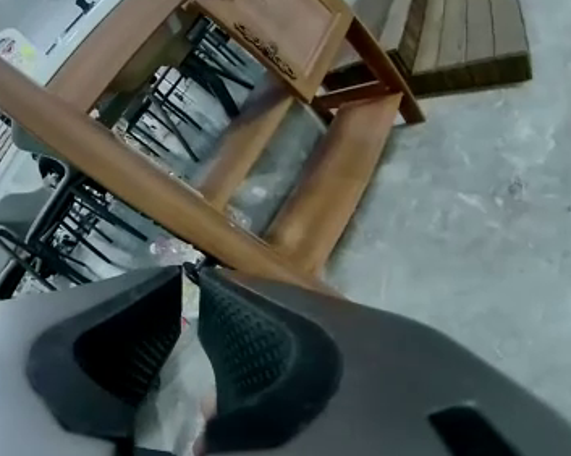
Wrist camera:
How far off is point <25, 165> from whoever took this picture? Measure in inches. Around 131.6 inches
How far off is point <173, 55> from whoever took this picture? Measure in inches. Around 14.9 inches
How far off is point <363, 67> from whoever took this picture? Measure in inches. Around 28.7 inches
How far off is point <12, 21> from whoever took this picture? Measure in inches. Around 67.5 inches
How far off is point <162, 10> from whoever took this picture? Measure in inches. Around 9.1 inches
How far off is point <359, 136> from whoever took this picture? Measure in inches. Around 26.8 inches
